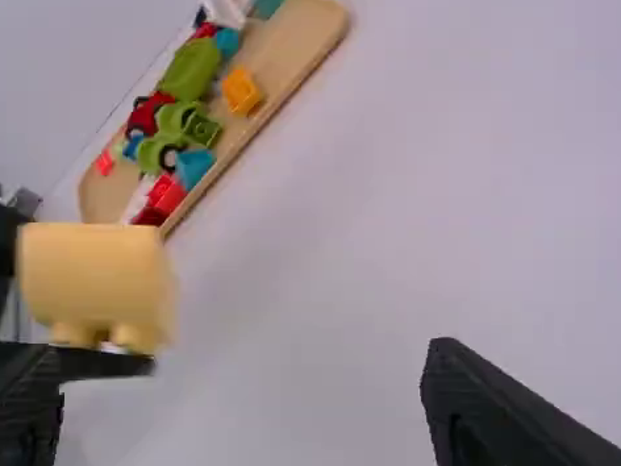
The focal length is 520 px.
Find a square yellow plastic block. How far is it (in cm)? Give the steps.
Location: (242, 95)
Edges: (227, 104), (252, 80)
Span in pixels = √((252 − 227)² + (104 − 80)²) = 35 px
Physical span ≈ 3.4 cm
Distance = focal length × physical span / span in pixels = 520 × 3.4 / 35 = 50.5 cm
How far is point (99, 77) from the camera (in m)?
0.793
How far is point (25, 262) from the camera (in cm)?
12.6
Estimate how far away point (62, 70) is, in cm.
76.9
